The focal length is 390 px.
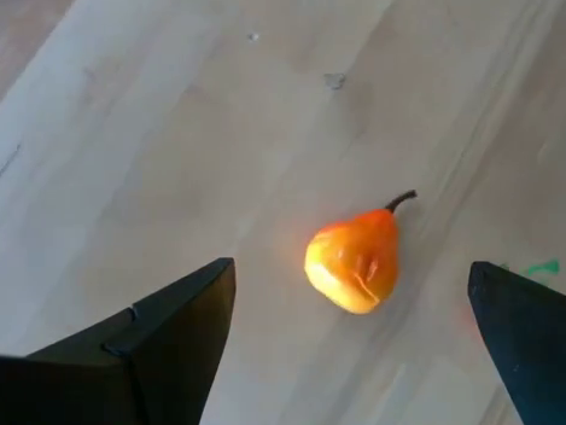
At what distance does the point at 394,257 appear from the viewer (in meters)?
0.125

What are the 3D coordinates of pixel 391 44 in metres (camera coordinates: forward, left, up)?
(0.148, -0.042, 0.065)

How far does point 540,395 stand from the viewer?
7.4cm

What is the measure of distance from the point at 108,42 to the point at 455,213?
0.460ft

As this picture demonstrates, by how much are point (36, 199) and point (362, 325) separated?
12.1 cm

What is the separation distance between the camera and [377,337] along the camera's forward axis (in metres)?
0.148

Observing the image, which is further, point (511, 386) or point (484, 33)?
point (484, 33)

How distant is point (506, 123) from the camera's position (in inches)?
6.07

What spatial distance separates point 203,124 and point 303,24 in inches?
2.06

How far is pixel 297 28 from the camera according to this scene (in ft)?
0.470

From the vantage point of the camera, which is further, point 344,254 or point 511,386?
point 344,254

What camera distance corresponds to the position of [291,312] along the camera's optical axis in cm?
14.4

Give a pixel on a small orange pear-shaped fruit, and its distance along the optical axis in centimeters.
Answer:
(355, 262), 11.8 centimeters

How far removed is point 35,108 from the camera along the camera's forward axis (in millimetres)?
133

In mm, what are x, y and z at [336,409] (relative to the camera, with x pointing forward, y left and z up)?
(146, -20, -75)

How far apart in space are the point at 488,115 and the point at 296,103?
0.261 feet

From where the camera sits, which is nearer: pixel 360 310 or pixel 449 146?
pixel 360 310

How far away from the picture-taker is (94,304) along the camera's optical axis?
0.136 m
